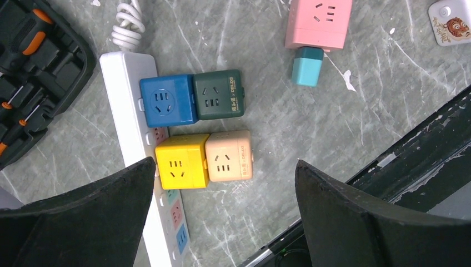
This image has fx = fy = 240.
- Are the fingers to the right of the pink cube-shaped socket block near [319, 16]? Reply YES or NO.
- NO
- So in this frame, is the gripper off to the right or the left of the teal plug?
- Left
